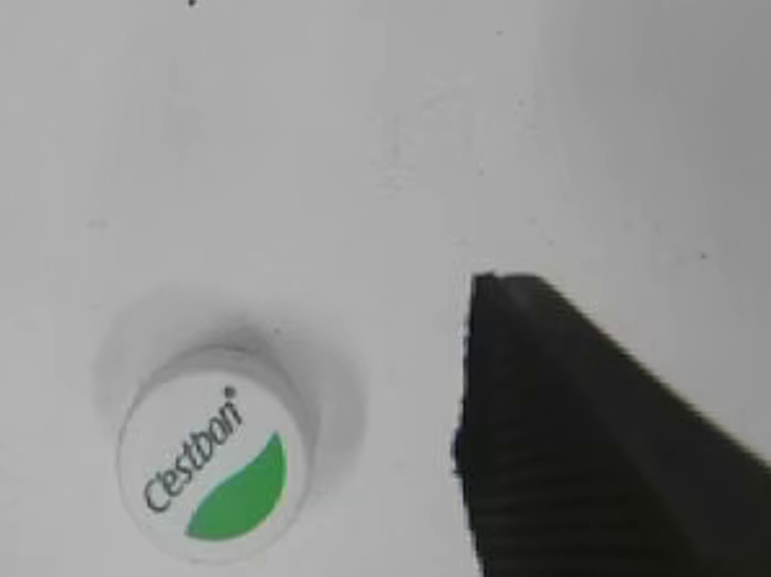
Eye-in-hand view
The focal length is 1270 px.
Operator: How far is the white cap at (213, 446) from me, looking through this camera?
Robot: The white cap at (213, 446) sits about 19.7 cm away.
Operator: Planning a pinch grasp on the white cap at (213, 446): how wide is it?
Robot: Something like 2.9 cm.
